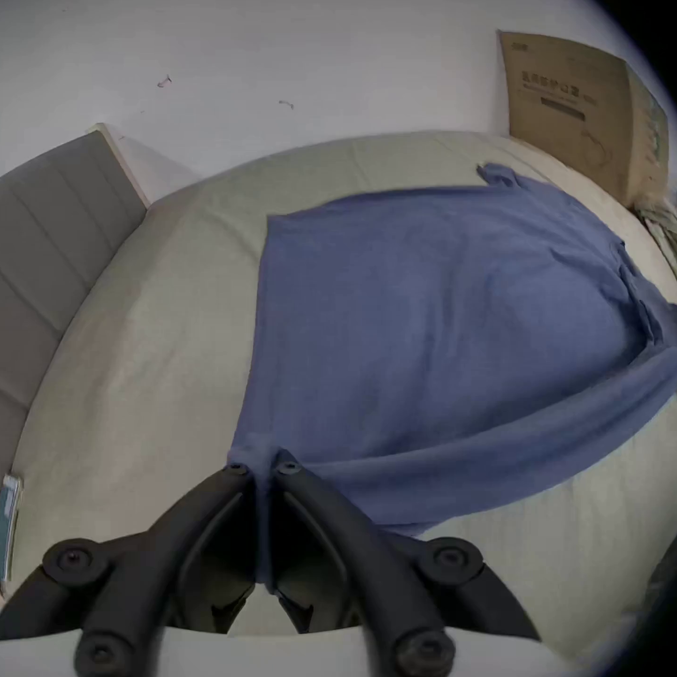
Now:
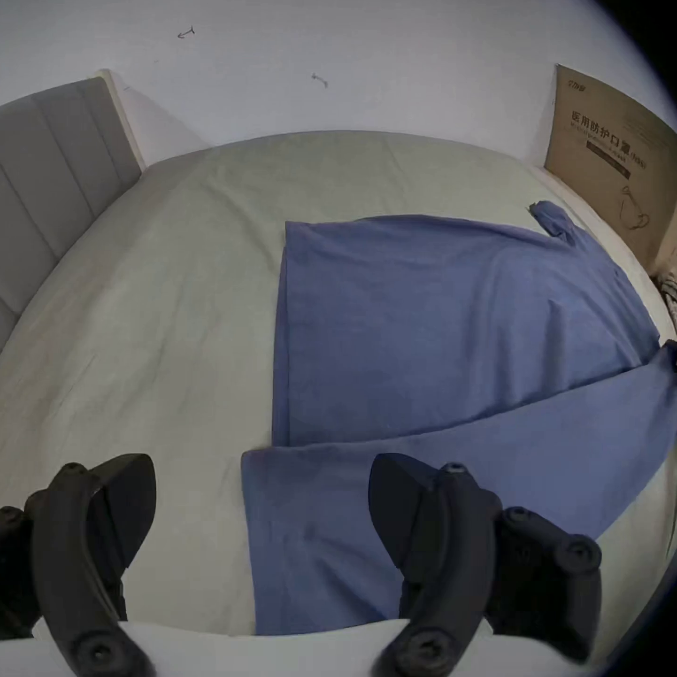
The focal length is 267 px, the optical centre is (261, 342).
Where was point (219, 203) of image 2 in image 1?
[217, 223]
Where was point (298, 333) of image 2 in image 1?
[281, 294]
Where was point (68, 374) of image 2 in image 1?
[117, 359]
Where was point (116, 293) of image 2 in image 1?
[147, 299]
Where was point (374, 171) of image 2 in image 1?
[339, 173]
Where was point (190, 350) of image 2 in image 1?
[208, 320]
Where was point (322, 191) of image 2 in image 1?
[295, 199]
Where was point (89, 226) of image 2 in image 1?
[111, 259]
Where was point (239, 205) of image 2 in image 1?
[233, 221]
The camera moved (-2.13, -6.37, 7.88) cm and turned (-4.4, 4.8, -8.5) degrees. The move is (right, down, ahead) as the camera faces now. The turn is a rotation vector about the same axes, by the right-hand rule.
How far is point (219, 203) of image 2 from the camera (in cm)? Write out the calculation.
Match in image 1: (217, 223)
Lens distortion: too large to triangulate
Depth ≈ 36.5 cm
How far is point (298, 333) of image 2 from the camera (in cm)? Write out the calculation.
Match in image 1: (281, 294)
Lens distortion: small
With the camera's turn undone = (281, 294) rotated by (4.4, -4.8, 8.5) degrees = (267, 275)
Parallax in y = 275 - 333 = -58 px
Pixels from centre = 275 - 342 = -67 px
Depth = (focal length * move down - pixels from centre * move ahead) / parallax = (267 * (-6.37) - (-67) * 7.88) / (-58) = (-1700.79 - (-527.96)) / (-58) = -1172.83 / (-58) = 20.2 cm
